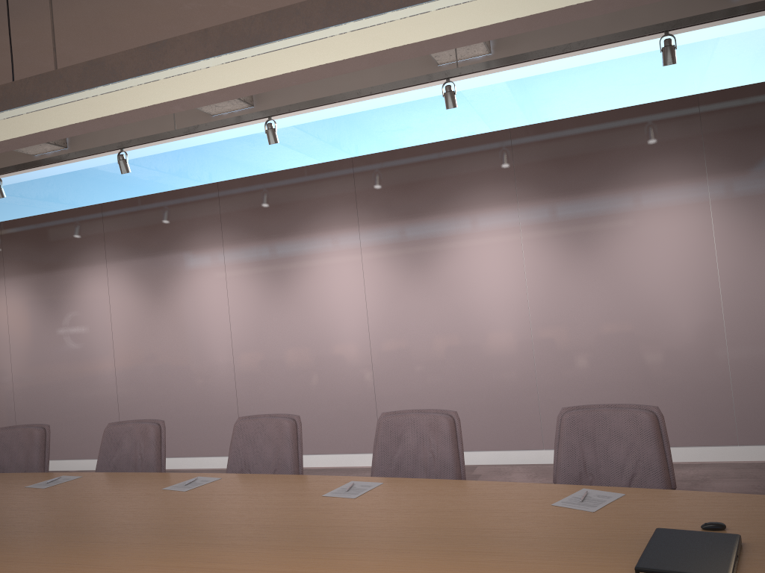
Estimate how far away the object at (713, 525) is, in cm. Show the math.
Opposite edges: (700, 526), (726, 526)
Real size ≈ 7.7 cm
Size in the image = 726 - 700 = 26 px
Focal length ≈ 660 px
Distance from the camera = focal length * real size / size in the image = 660 * 7.7 / 26 = 195.5 cm
